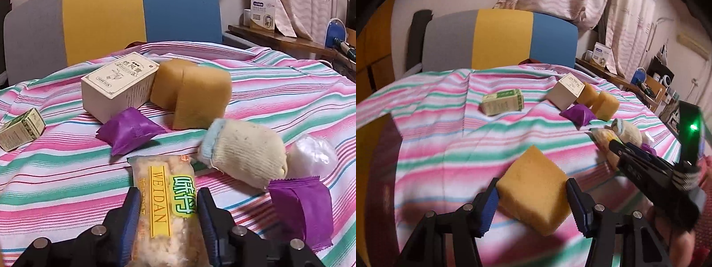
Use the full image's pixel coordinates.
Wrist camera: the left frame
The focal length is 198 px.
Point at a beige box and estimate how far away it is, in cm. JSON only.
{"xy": [118, 86], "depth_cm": 20.7}
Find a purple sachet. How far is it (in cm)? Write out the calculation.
Pixel: (131, 131)
Edge pixels: (118, 112), (139, 148)
Apparent size = √((139 - 118)² + (148 - 112)²) = 42 px
Physical size ≈ 4.2 cm
Distance = focal length · physical size / apparent size = 198 · 4.2 / 42 = 19.8 cm
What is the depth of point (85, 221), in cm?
13.2
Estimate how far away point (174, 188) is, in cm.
12.2
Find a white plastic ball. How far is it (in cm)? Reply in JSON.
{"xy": [314, 153], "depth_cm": 12.7}
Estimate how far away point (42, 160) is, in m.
0.173
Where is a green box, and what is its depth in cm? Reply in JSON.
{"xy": [21, 131], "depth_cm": 19.4}
